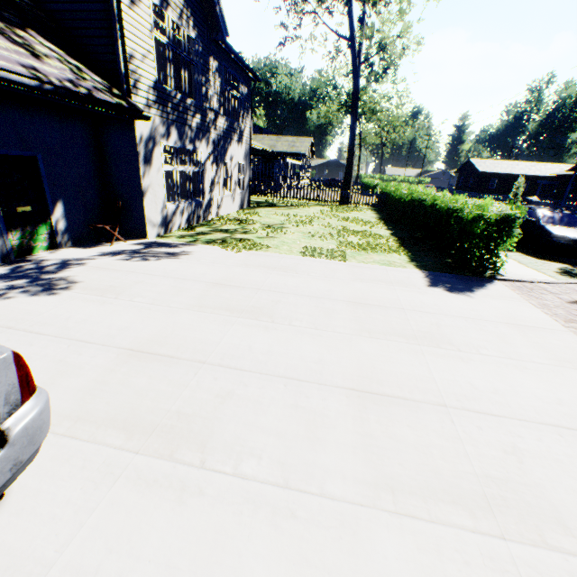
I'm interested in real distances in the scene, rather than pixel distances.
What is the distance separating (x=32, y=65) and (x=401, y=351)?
796 cm

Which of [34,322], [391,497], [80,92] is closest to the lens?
[391,497]

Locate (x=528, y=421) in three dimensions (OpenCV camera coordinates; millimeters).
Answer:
(2531, 1401, 3039)

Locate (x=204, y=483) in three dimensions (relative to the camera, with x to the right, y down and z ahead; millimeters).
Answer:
(-647, 1497, 2213)

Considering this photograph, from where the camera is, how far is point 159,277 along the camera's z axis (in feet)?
20.0

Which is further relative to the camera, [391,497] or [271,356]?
[271,356]

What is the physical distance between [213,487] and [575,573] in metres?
2.46

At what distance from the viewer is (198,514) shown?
2.02 meters

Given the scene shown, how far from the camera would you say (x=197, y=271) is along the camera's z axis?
6.56 m

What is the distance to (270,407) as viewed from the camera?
9.76 ft

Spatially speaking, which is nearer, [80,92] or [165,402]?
[165,402]

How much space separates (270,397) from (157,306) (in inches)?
111

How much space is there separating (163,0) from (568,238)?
14.6 meters

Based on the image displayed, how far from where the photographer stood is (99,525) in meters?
1.92

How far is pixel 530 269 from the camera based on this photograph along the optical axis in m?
8.51

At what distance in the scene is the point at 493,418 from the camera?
3.04 m

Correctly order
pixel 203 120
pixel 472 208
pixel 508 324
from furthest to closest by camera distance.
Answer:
pixel 203 120 > pixel 472 208 > pixel 508 324

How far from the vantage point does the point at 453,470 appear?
2463 mm

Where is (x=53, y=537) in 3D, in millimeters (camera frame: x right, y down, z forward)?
(-1495, 1587, 1837)

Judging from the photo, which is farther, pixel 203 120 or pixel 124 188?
pixel 203 120

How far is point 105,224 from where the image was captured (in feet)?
26.4

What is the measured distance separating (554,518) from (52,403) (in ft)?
14.4

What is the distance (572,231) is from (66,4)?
16316 mm
